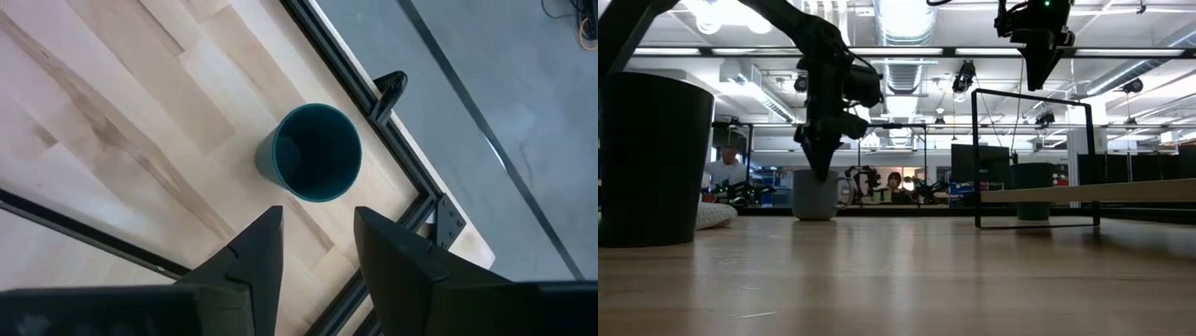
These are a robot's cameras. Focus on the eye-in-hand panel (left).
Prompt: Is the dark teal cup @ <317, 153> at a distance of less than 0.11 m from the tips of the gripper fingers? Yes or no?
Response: No.

